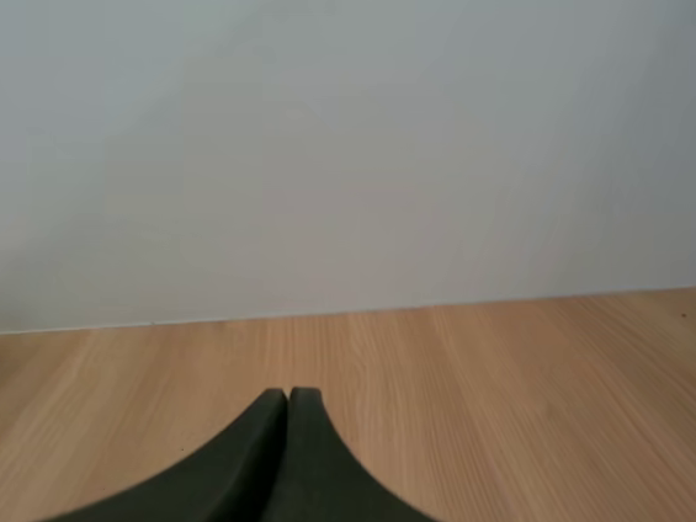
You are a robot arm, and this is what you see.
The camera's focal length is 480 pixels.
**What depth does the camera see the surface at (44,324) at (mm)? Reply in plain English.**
Relative to the camera, the surface at (44,324) sits at a depth of 487 mm.

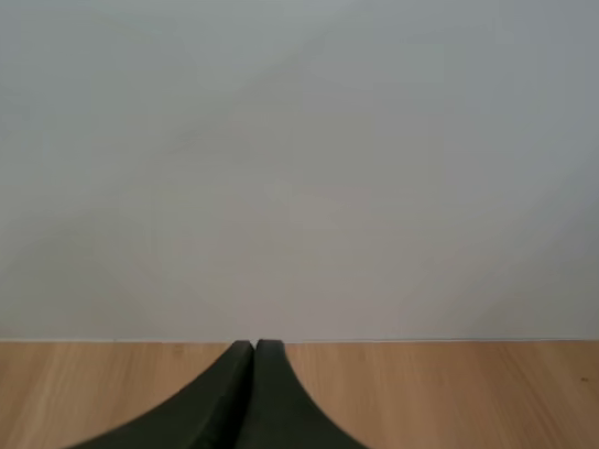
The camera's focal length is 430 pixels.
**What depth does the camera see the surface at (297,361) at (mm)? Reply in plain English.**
Relative to the camera, the surface at (297,361) sits at a depth of 473 mm.

